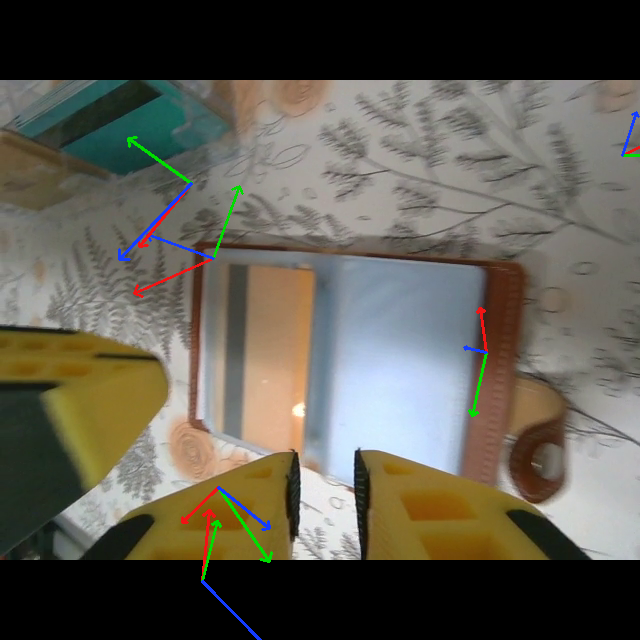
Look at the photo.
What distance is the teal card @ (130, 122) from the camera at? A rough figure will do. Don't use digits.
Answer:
Eighteen centimetres
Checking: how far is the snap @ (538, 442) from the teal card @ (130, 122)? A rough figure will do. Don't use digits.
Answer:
Twenty-two centimetres
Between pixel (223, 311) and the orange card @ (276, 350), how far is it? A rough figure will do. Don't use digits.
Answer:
Four centimetres
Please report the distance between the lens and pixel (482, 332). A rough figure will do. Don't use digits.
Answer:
Fourteen centimetres
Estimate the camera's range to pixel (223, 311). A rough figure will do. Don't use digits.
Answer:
Nineteen centimetres
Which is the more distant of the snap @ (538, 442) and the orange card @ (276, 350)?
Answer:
The orange card
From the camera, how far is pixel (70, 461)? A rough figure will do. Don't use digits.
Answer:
Eleven centimetres
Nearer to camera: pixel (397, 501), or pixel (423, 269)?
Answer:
Pixel (397, 501)
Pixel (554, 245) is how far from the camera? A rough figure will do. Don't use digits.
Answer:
Thirteen centimetres
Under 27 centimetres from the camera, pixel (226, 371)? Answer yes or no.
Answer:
Yes
